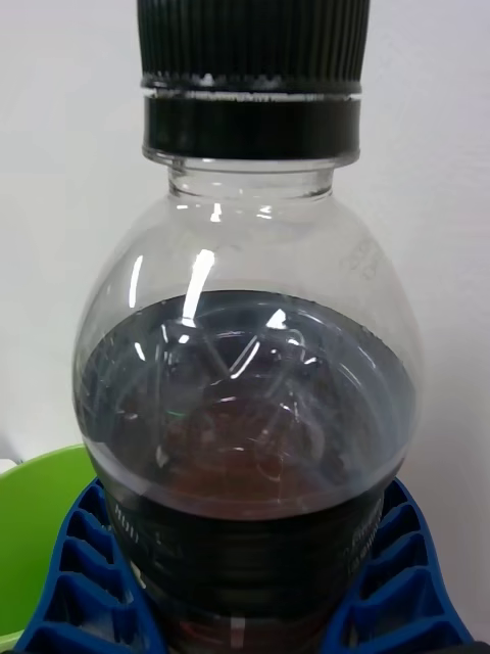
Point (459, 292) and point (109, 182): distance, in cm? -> approximately 28.1 centimetres
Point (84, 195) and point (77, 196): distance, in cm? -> approximately 0.7 centimetres
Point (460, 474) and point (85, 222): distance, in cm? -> approximately 40.5 centimetres
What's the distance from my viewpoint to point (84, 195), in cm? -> approximately 32.8 centimetres
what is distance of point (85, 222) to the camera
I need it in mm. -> approximately 340 millimetres
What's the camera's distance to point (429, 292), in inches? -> approximately 11.9 inches
